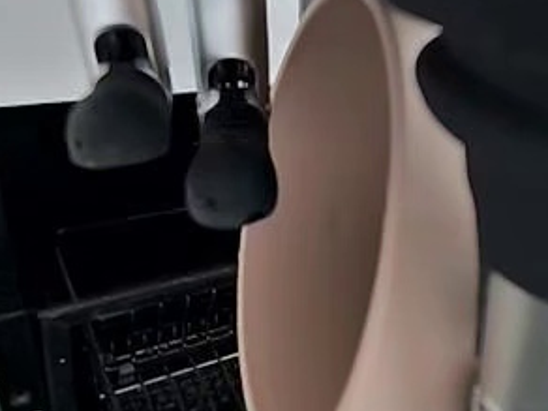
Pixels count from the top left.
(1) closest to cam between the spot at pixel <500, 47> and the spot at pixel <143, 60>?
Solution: The spot at pixel <500, 47> is nearer the lens.
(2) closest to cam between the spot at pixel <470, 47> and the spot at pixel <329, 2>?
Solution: The spot at pixel <470, 47> is nearer the lens.
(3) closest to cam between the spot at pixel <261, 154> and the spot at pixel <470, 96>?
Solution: The spot at pixel <470, 96> is nearer the lens.
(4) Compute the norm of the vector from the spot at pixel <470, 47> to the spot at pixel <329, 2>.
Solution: Looks like 2.9 in.
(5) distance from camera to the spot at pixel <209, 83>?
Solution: Close to 5.2 in.
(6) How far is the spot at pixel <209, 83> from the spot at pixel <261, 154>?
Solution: It comes to 1.0 in.
